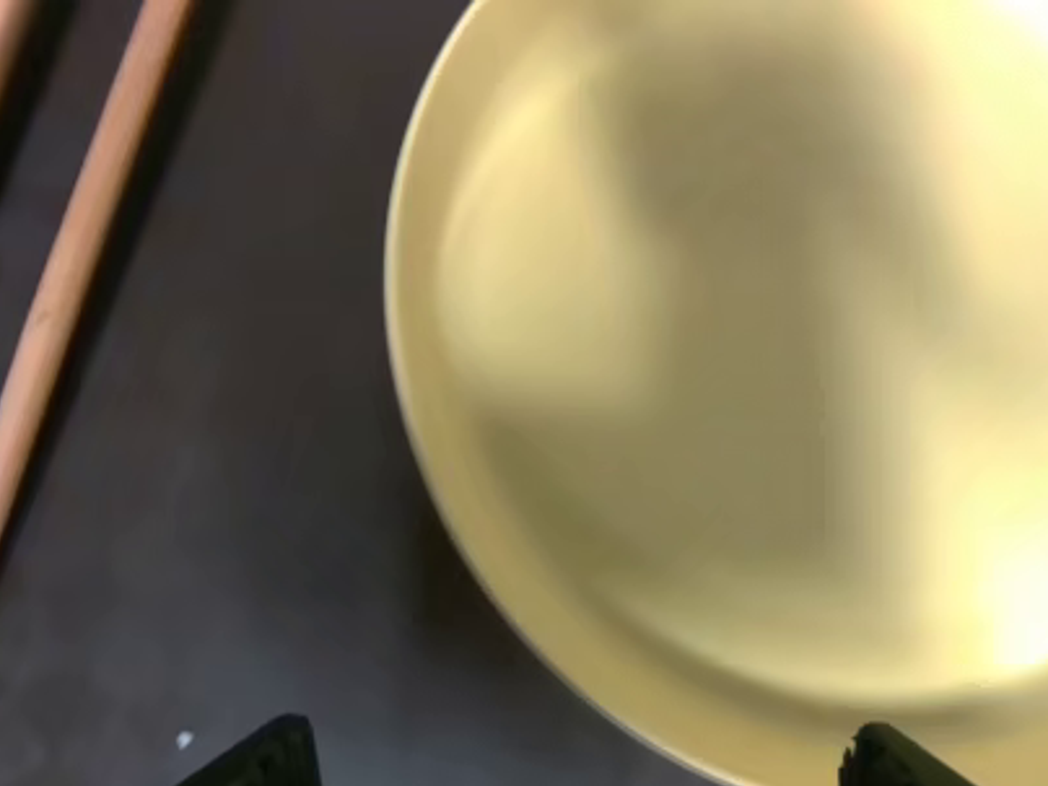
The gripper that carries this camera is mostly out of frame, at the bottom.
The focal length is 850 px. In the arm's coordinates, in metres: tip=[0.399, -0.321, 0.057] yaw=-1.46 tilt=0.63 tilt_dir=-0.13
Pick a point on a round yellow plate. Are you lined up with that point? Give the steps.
Round yellow plate: at (870, 320)
Going straight down, the gripper lands at: (523, 704)
Offset right in the image ≈ 0.068 m
Offset up in the image ≈ 0.074 m
Image right, in the arm's axes = (cos(yaw), sin(yaw)) = (cos(-1.46), sin(-1.46)) = (0.111, -0.994)
Image up, in the arm's axes = (-sin(yaw), cos(yaw)) = (0.994, 0.111)
Move = offset right · image right + offset up · image up = 0.068 · (0.111, -0.994) + 0.074 · (0.994, 0.111) = (0.081, -0.059) m
New position = tip + move = (0.399, -0.321) + (0.081, -0.059) = (0.480, -0.380) m
Distance to move = √(0.081² + (-0.059)²) = 0.100 m
Lined up (within 0.02 m)? 0.100 ≥ 0.02, so no
